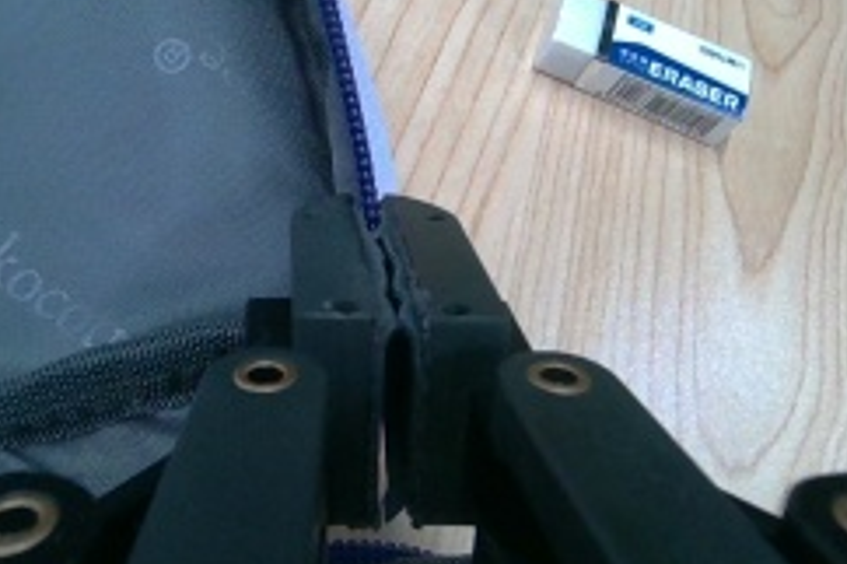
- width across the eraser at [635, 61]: 1.9 cm.
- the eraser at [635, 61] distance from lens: 15.5 cm.
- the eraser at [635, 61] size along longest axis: 4.3 cm.
